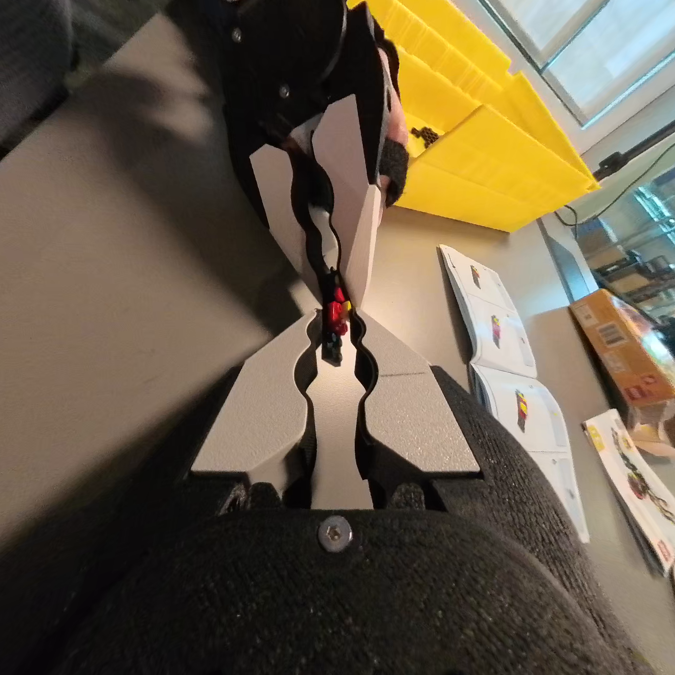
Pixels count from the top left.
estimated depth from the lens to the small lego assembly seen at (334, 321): 144 millimetres
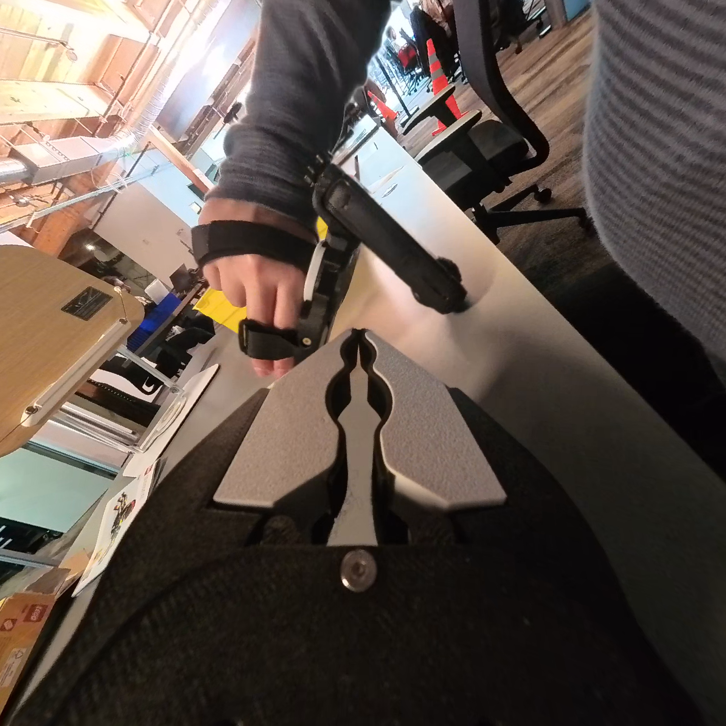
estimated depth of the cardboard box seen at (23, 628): 324 millimetres
